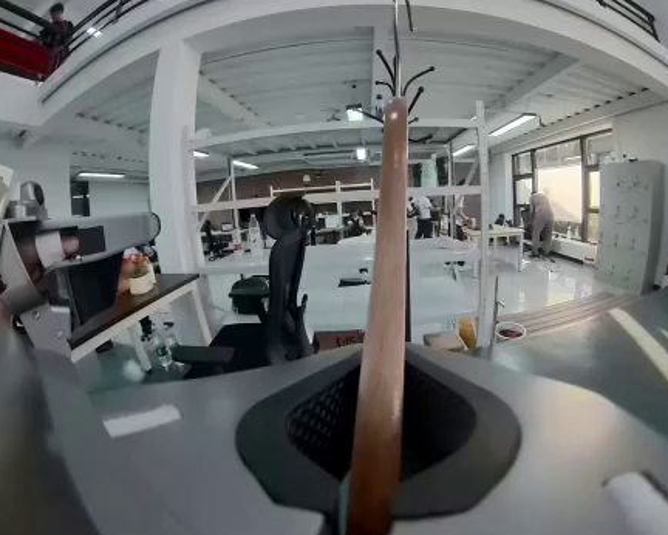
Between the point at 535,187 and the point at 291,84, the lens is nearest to the point at 291,84.
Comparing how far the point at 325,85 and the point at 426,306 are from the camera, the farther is the point at 325,85.
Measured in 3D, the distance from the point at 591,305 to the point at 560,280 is 3.7ft.
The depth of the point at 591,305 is 5.1ft.
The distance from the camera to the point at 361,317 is 5.2ft.
